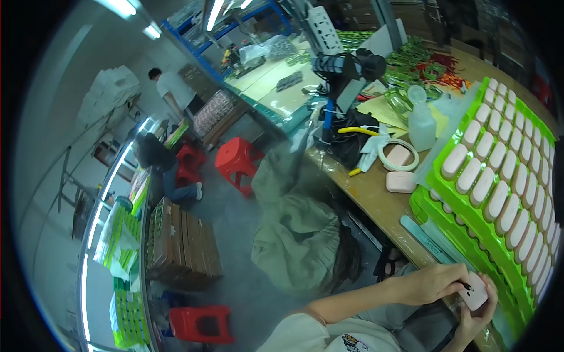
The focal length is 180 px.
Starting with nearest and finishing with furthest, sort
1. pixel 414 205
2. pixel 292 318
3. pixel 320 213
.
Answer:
pixel 292 318 → pixel 414 205 → pixel 320 213

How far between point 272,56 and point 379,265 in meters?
1.45

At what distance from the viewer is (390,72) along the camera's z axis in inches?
17.89

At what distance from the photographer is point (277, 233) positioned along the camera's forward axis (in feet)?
2.71

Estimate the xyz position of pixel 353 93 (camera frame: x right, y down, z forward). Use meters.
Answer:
(0.135, -0.191, 0.345)

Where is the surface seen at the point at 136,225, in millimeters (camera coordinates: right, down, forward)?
(-1452, 415, 1203)

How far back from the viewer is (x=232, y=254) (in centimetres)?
150.9

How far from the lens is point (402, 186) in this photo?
0.984 feet

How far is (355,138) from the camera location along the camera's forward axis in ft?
1.22

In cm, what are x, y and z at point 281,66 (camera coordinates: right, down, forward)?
(-6.4, -76.7, 103.3)

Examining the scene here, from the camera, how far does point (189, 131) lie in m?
3.56

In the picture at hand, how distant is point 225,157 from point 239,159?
137mm

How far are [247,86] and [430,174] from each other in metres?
1.24

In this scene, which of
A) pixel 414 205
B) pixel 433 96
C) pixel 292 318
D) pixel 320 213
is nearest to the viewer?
pixel 292 318

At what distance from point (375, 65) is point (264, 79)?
0.93 m

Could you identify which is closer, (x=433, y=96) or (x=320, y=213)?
(x=433, y=96)

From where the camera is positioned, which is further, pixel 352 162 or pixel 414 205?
pixel 352 162

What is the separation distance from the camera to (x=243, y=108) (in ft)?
5.42

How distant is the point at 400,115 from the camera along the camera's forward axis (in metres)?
0.38

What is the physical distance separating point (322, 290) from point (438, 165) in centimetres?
72.8

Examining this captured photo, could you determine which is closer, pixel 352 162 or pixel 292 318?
pixel 292 318

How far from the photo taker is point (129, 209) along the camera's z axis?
4.085ft

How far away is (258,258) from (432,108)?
929 millimetres
